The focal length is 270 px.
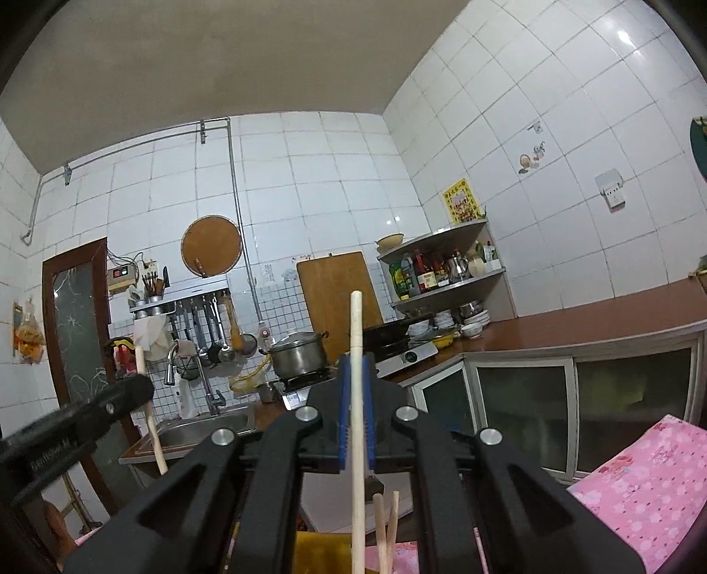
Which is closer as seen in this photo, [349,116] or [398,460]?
[398,460]

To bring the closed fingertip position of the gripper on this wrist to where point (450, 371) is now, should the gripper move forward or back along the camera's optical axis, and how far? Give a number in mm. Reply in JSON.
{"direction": "forward", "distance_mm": 982}

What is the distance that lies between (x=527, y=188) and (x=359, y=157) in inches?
49.05

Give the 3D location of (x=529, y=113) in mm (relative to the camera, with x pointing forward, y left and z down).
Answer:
(997, -935, -944)

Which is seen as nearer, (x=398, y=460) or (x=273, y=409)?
(x=398, y=460)

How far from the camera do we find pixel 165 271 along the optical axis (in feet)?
4.09

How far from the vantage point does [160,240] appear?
50.07 inches

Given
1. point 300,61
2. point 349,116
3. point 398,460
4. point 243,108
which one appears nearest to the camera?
point 398,460

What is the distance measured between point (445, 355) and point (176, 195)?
1.78 m

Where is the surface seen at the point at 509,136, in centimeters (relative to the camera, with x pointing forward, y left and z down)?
(117.0, -87.4, -86.8)

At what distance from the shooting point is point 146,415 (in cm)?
11.2

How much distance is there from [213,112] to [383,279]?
5.714 ft

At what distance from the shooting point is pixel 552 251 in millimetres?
1143

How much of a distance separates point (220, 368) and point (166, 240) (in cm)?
80.4

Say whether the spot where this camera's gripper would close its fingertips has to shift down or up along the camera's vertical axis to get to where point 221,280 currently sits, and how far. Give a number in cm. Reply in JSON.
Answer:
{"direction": "up", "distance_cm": 9.0}

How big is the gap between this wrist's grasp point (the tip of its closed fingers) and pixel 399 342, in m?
1.17

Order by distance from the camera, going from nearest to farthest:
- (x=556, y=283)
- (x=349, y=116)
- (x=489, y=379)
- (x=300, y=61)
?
(x=489, y=379) → (x=556, y=283) → (x=300, y=61) → (x=349, y=116)

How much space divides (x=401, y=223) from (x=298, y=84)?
1.31 metres

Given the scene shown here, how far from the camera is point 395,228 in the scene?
6.170 ft

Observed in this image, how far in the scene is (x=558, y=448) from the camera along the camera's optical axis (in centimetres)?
70.7

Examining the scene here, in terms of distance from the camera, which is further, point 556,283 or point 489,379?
point 556,283

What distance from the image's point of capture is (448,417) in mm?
1076

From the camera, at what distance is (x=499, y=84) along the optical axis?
1.07m

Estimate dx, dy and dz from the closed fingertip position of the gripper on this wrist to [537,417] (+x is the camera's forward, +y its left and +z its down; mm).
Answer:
(699, -738, 479)

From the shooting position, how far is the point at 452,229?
1.48m

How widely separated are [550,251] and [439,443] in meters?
1.51

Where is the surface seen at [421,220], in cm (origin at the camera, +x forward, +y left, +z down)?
(199.1, -51.6, -52.9)
